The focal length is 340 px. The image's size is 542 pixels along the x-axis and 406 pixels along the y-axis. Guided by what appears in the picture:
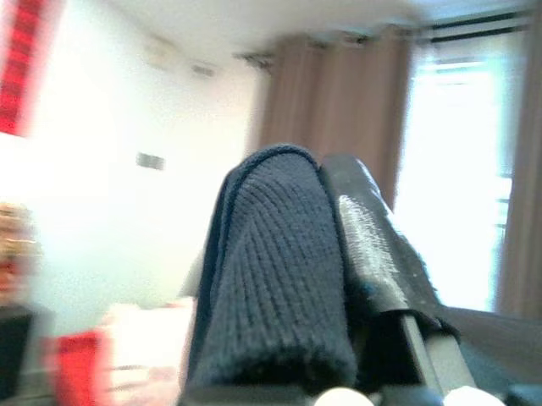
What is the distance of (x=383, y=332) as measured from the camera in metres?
0.073

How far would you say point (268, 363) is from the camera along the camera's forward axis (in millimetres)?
63

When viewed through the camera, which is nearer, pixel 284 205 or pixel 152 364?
pixel 284 205

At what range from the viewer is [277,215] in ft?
0.217

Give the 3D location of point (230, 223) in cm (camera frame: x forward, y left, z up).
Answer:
(7.2, 0.9, -0.5)

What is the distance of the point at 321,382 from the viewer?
65 mm

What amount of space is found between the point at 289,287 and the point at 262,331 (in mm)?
10

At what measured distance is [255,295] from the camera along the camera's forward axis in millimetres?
70

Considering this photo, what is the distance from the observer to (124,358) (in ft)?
2.814

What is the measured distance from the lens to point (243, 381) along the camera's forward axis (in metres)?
0.064

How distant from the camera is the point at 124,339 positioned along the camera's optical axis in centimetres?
86.7

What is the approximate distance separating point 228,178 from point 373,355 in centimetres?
5.0

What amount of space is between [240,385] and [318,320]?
18 millimetres

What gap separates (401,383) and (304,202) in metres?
0.041

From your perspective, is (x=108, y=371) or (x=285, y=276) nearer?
(x=285, y=276)

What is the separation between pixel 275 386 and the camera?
0.062 metres

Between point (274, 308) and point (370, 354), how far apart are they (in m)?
0.024

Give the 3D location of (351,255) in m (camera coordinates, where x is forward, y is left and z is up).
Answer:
(0.070, -0.016, -0.011)

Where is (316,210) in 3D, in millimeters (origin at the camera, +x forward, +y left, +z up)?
(66, -8, -2)

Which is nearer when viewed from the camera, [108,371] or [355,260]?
[355,260]
